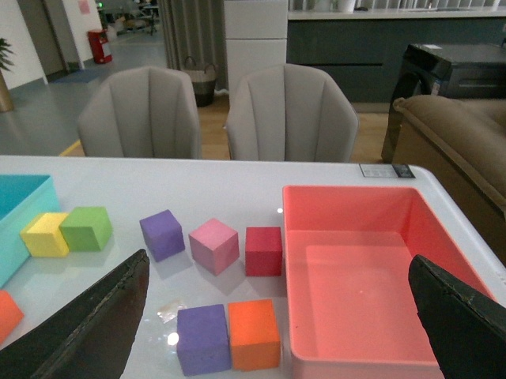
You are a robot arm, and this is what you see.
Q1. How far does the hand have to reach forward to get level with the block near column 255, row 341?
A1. 0.160 meters or so.

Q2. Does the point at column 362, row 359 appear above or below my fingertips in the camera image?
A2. In the camera image, the point at column 362, row 359 is below the fingertips.

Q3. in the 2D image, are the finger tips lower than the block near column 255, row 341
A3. No.

